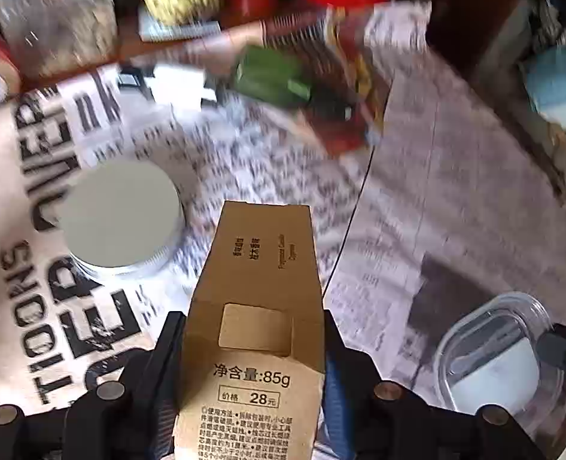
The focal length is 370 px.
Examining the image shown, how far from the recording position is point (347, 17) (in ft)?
0.973

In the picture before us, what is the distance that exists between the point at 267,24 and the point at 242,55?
0.088 m

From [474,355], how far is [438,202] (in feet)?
0.394

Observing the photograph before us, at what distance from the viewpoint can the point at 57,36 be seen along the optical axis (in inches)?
8.60

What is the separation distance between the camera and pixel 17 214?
0.185m

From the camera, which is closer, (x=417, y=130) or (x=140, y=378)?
(x=140, y=378)

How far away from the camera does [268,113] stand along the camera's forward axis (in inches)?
9.97

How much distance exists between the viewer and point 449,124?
0.953 ft

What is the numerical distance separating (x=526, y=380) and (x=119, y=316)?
218mm

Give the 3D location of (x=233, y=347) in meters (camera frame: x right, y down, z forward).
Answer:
(-0.013, 0.032, 0.097)

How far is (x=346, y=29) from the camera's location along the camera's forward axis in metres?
0.307

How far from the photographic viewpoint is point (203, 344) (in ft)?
0.317

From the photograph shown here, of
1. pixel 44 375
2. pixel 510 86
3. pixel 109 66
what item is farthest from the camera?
pixel 510 86

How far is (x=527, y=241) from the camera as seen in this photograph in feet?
0.827

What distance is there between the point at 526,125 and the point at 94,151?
1.597 m

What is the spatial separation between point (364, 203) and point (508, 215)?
13.4 centimetres

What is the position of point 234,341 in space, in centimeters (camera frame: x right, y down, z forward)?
(-1.3, 3.1, 9.8)

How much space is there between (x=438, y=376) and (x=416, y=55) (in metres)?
0.308

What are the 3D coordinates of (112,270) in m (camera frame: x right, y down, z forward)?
(-0.084, 0.020, 0.167)

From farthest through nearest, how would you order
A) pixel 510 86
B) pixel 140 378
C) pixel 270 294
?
pixel 510 86
pixel 270 294
pixel 140 378

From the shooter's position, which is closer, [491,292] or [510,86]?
[491,292]

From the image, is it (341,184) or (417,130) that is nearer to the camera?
(341,184)

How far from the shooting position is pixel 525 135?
1295mm
